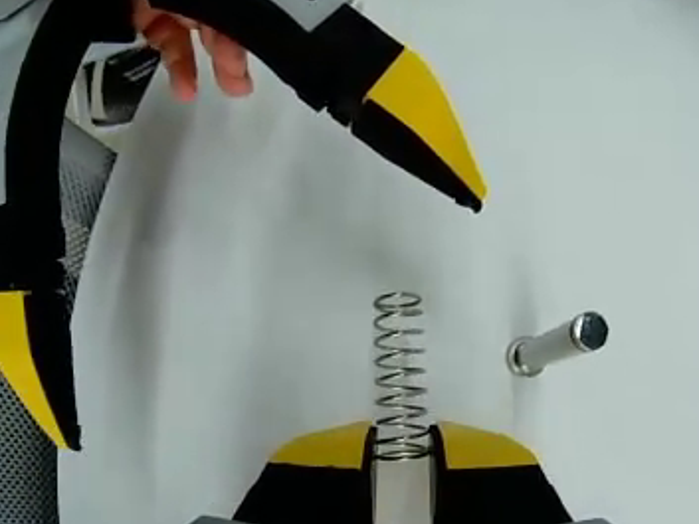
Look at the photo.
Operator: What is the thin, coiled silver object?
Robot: A metal spring.
Operator: Distance of the spot at (539, 14) relative to the metal pin near (557, 345)? Tell me briefly.
Robot: Just about 248 mm.
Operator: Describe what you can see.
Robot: Your black and yellow gripper is holding a metal spring over a white surface, with a metal pin standing to the right and another black and yellow gripper at the upper left near a person's fingers.
Operator: What's the distance from my viewpoint to the spot at (290, 228)? Answer in a sentence.
Robot: I'd estimate 184 mm.
Operator: Is the metal pin near (557, 345) located more distant from the camera compared to the spot at (632, 345)?
Robot: No
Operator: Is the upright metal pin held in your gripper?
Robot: No, it's standing on the table.
